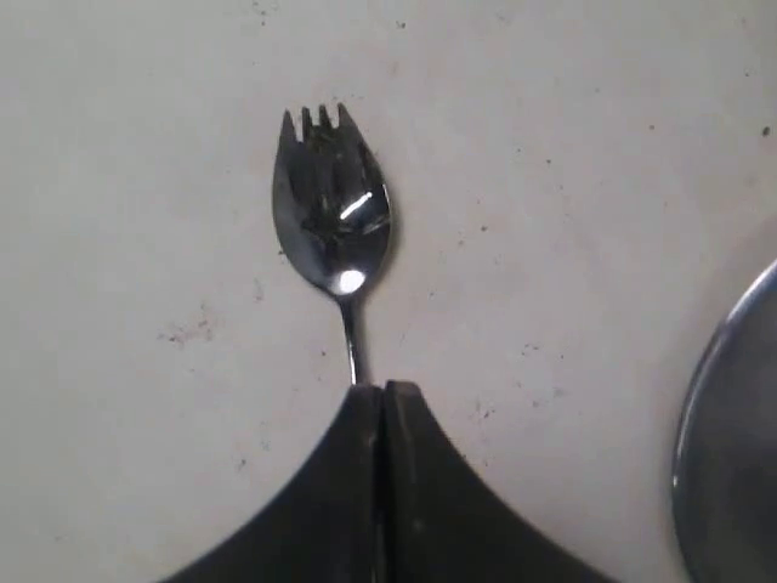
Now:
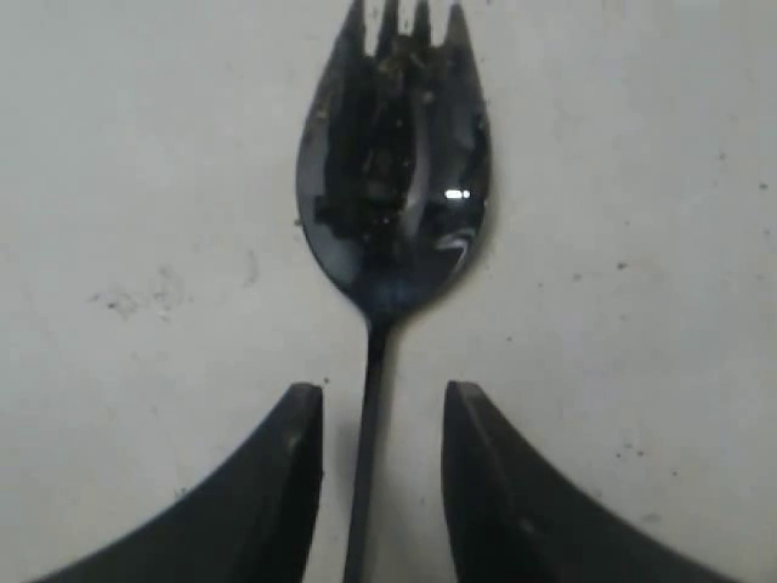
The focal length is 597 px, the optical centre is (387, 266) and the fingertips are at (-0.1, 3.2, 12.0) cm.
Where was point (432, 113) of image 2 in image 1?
[343, 164]
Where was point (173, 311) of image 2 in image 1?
[213, 332]
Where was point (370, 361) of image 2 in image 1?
[347, 330]
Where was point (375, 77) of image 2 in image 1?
[307, 152]
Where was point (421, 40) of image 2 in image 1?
[327, 126]
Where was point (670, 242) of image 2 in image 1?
[506, 207]
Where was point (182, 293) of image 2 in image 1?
[217, 318]
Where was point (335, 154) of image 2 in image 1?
[295, 203]
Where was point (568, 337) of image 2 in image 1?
[467, 282]
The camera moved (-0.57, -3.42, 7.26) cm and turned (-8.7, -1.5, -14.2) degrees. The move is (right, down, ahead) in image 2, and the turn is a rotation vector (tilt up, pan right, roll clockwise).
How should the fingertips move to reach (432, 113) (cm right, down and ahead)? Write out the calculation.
Match in image 1: (343, 164)
Lens distortion: small
Without the rotation = (343, 164) rotated by (8.7, 1.5, 14.2) degrees = (396, 62)
Disparity in y = 62 - 113 = -51 px
Pixels from centre = 62 - 266 = -204 px
Depth = (focal length · move down - pixels from centre · move ahead) / disparity = (597 · (-3.42) - (-204) · 7.26) / (-51) = (-2041.74 - (-1481.04)) / (-51) = -560.7 / (-51) = 11.0 cm
Right of the camera = (x - centre x) · depth / focal length = (432 - 387) · 11.0 / 597 = 0.8 cm
Down from the camera = (y - centre y) · depth / focal length = (113 - 266) · 11.0 / 597 = -2.8 cm
Offset = (right, down, depth) - fingertips = (0.8, -2.8, 11.0) - (-0.1, 3.2, 12.0) = (0.9, -6.0, -1.0) cm
Between the fingers? no
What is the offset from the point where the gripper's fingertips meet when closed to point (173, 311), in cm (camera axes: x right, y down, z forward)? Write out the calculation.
Match in image 1: (213, 332)
Lens distortion: small
Without the rotation = (213, 332) rotated by (8.7, 1.5, 14.2) degrees = (230, 199)
Disparity in y = 199 - 311 = -112 px
Pixels from centre = 199 - 266 = -67 px
Depth = (focal length · move down - pixels from centre · move ahead) / disparity = (597 · (-3.42) - (-67) · 7.26) / (-112) = (-2041.74 - (-486.42)) / (-112) = -1555.32 / (-112) = 13.9 cm
Right of the camera = (x - centre x) · depth / focal length = (173 - 387) · 13.9 / 597 = -5.0 cm
Down from the camera = (y - centre y) · depth / focal length = (311 - 266) · 13.9 / 597 = 1.0 cm
Offset = (right, down, depth) - fingertips = (-5.0, 1.0, 13.9) - (-0.1, 3.2, 12.0) = (-4.9, -2.2, 1.9) cm
Between the fingers? no
